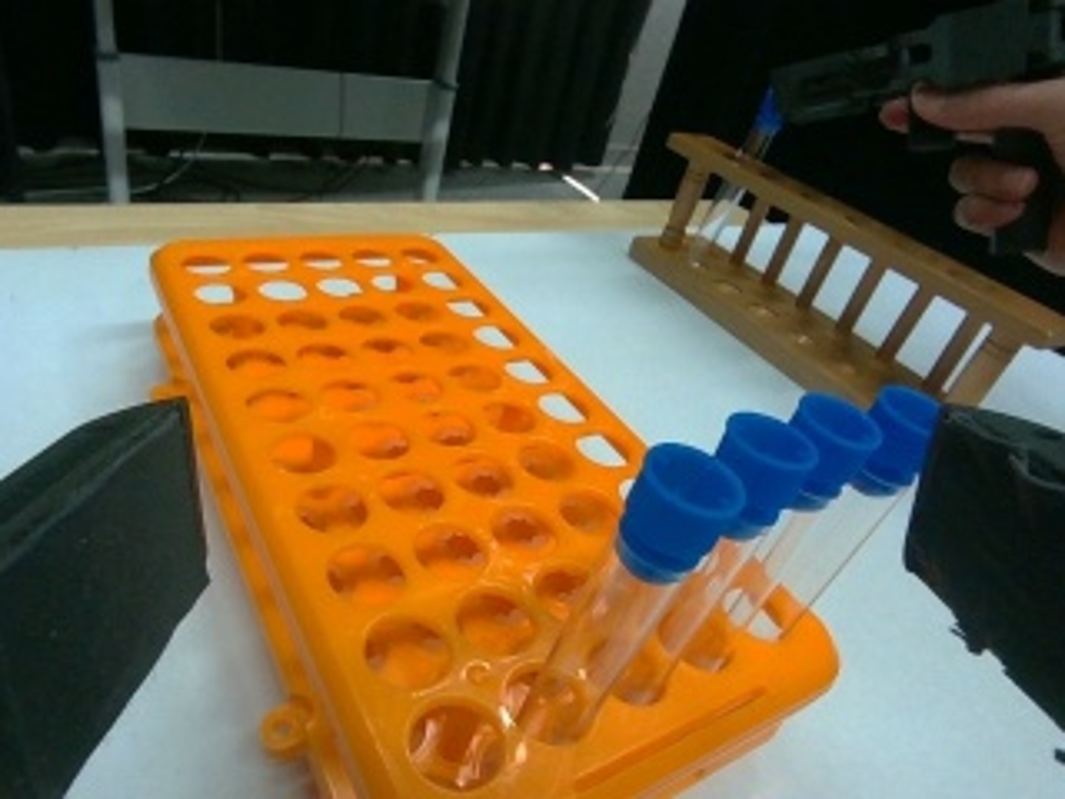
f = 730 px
Between the orange rack located at (421,457) and the wooden rack located at (810,341), what's closest to the camera?
The orange rack
How wide does the wooden rack located at (810,341) measure? (Unit: millimeters)
Roughly 89 millimeters
Estimate how far the orange rack located at (421,457) lies from the blue-capped tube located at (683,504) in the physical scene. (Unit: millimeters)
Roughly 111 millimeters
depth from camera for the blue-capped tube located at (683,504)
(Unit: millimeters)
Roughly 106 millimeters
